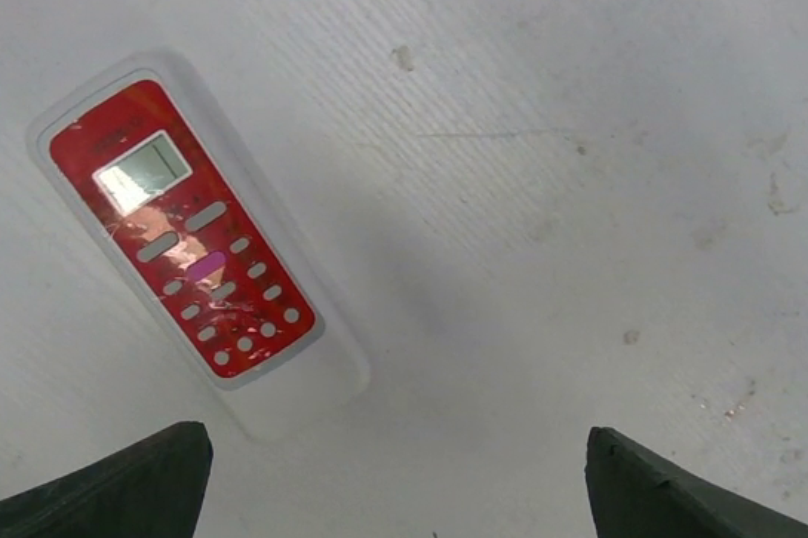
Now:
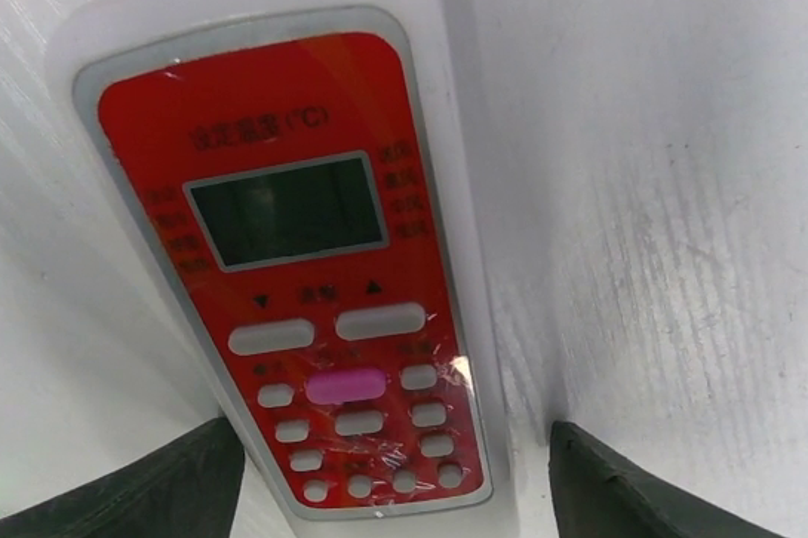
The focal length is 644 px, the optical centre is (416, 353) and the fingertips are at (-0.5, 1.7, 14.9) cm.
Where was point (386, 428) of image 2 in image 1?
[239, 288]
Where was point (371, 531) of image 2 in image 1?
[269, 387]
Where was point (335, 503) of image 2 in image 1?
[237, 365]
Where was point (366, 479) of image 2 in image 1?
[246, 337]
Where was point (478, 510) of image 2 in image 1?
[323, 341]
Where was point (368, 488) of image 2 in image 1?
[250, 341]
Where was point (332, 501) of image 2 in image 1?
[235, 364]
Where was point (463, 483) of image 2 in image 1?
[301, 318]
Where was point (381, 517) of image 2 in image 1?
[269, 371]
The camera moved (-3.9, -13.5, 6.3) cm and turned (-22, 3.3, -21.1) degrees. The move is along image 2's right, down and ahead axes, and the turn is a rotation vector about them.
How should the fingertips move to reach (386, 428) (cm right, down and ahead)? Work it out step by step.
In image 1: (239, 288)
Lens distortion: small
Without the rotation = (239, 288) rotated by (22, -3.3, 21.1) degrees = (261, -66)
Parallax in y = -66 − 428 = -494 px
Pixels from centre = -66 − 353 = -419 px
Depth = (focal length × move down − pixels from centre × move ahead) / parallax = (644 × (-13.5) − (-419) × 6.3) / (-494) = (-8694 − (-2639.7)) / (-494) = -6054.3 / (-494) = 12.3 cm
Right of the camera = (x − centre x) × depth / focal length = (386 − 416) × 12.3 / 644 = -0.6 cm
Down from the camera = (y − centre y) × depth / focal length = (428 − 353) × 12.3 / 644 = 1.4 cm
From the fingertips = (right, down, depth) − fingertips = (-0.6, 1.4, 12.3) − (-0.5, 1.7, 14.9) = (-0.1, -0.3, -2.6) cm
Between the fingers? no
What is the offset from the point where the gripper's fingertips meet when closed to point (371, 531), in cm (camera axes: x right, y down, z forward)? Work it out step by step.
In image 1: (269, 387)
Lens distortion: small
Without the rotation = (269, 387) rotated by (22, -3.3, 21.1) degrees = (263, 66)
Parallax in y = 66 − 531 = -465 px
Pixels from centre = 66 − 353 = -287 px
Depth = (focal length × move down − pixels from centre × move ahead) / parallax = (644 × (-13.5) − (-287) × 6.3) / (-465) = (-8694 − (-1808.1)) / (-465) = -6885.9 / (-465) = 14.8 cm
Right of the camera = (x − centre x) × depth / focal length = (371 − 416) × 14.8 / 644 = -1.0 cm
Down from the camera = (y − centre y) × depth / focal length = (531 − 353) × 14.8 / 644 = 4.1 cm
From the fingertips = (right, down, depth) − fingertips = (-1.0, 4.1, 14.8) − (-0.5, 1.7, 14.9) = (-0.5, 2.4, -0.1) cm
Between the fingers? maybe
